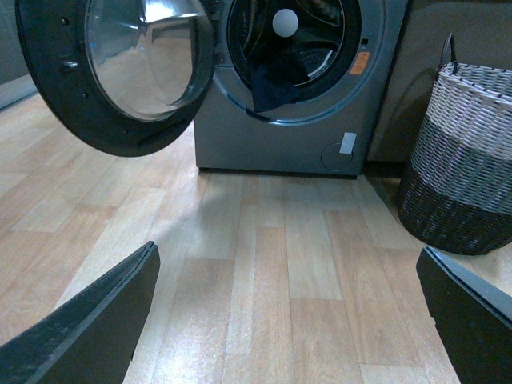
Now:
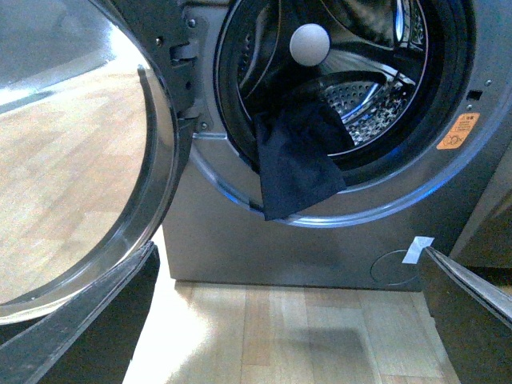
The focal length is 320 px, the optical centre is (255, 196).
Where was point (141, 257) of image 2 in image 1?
on the gripper
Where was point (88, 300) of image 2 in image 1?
on the gripper
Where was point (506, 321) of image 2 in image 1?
on the gripper
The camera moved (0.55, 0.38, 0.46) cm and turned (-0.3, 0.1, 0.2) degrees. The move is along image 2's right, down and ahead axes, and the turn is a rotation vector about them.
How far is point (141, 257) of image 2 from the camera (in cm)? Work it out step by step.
Match in image 1: it moves with the camera, so can't triangulate
Depth by eye ≈ 8.9 cm
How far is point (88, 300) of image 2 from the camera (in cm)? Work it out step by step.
Match in image 1: it moves with the camera, so can't triangulate
Depth by eye ≈ 7.2 cm
